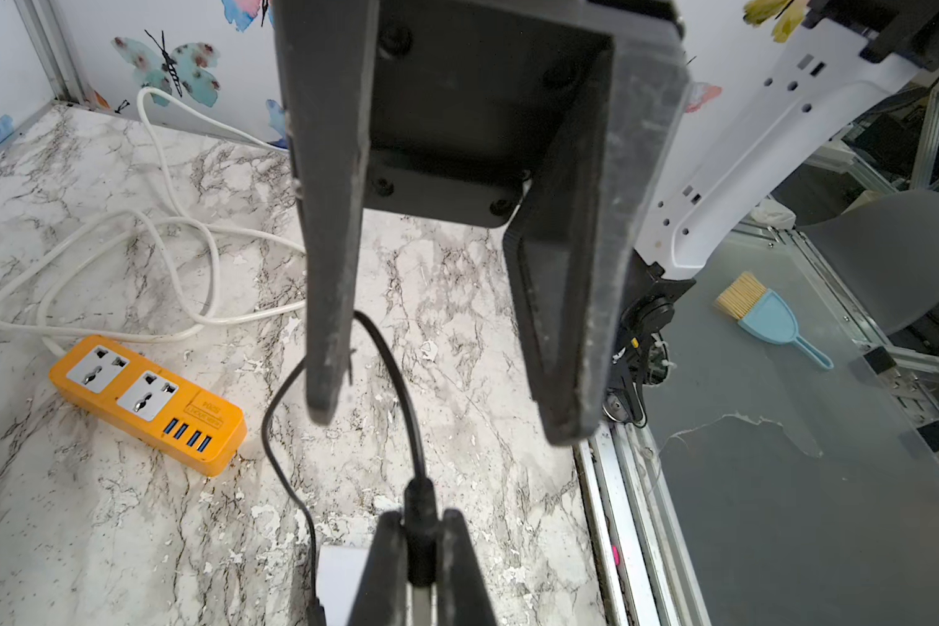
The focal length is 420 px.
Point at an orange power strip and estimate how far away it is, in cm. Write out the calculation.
Pixel: (104, 378)
Endpoints: (64, 356), (236, 449)
Apparent span = sqrt((236 - 64)^2 + (449 - 356)^2) = 196 px
Physical span: about 16.5 cm
Distance = focal length * physical span / apparent span = 420 * 16.5 / 196 = 35.4 cm
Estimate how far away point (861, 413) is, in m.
0.551
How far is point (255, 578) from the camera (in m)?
0.314
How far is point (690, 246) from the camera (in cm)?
38.8
